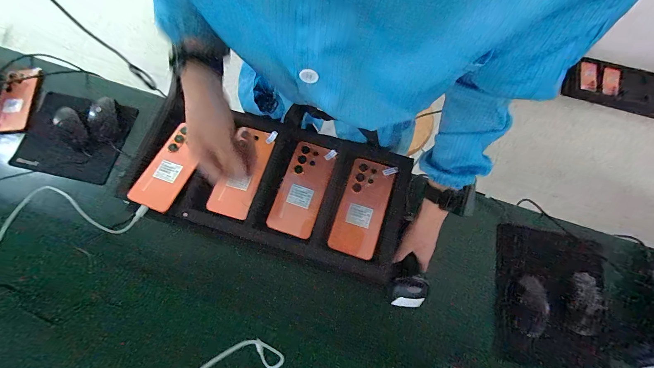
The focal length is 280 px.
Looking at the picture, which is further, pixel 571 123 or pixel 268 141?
pixel 571 123

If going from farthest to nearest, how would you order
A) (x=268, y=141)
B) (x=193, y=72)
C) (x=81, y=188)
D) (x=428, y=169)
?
(x=81, y=188)
(x=268, y=141)
(x=428, y=169)
(x=193, y=72)

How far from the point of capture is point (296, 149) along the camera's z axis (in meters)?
0.512

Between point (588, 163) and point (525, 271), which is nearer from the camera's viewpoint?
point (525, 271)

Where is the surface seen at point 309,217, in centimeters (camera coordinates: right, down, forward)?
(-2.9, 5.8, 48.0)

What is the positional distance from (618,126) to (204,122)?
1.962 metres

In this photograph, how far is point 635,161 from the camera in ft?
4.604

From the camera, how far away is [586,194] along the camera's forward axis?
4.827 feet

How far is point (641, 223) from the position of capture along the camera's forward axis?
131.4 centimetres

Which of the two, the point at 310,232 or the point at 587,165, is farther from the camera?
the point at 587,165

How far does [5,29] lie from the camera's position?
4.746 ft

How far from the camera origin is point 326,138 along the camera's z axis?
516 millimetres

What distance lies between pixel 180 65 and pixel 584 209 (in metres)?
1.902

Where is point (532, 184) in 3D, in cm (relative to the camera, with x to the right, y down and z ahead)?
(117.1, 0.1, 159.4)

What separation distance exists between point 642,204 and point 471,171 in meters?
1.616

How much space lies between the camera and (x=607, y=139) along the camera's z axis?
4.739 feet

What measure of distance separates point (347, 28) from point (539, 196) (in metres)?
1.772

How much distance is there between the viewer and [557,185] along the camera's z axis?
1.512 m

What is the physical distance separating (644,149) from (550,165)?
1.246 feet

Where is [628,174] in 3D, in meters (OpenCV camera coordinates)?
(1.520, -0.049, 1.408)

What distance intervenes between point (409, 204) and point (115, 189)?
0.644 m

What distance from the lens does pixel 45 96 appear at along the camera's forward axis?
663mm

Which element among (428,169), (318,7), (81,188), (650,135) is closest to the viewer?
(318,7)
